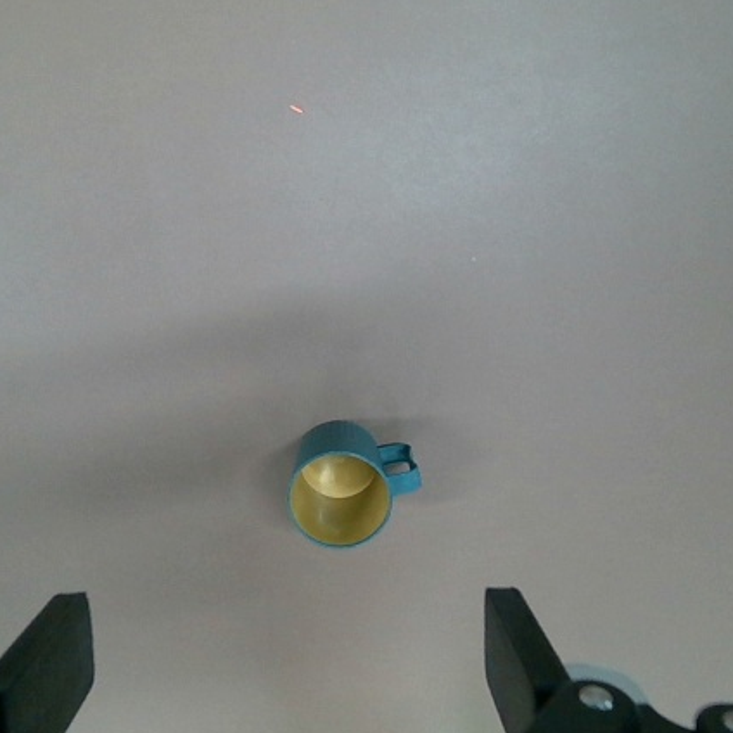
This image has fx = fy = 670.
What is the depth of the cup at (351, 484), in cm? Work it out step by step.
True span ≈ 9.9 cm
Edge pixels: (326, 546), (372, 436)
Span in pixels = √((372 - 326)² + (546 - 436)²) = 119 px
Depth = focal length × true span / span in pixels = 670 × 9.9 / 119 = 55.7 cm
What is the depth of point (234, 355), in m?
0.593
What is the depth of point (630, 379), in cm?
58.8
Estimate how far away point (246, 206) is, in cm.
56.7
